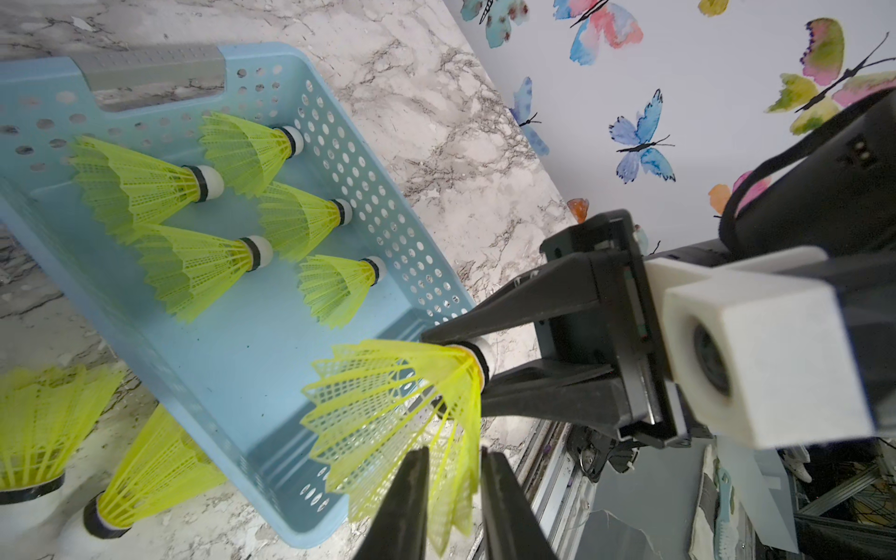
> If you read the photo like a line of English text, does the shuttlecock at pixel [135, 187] come after or before the middle?
Before
> If someone wants to set a spoon beside the shuttlecock on the same side as the gripper, which side, left or right, in the camera's view should they use?
Right
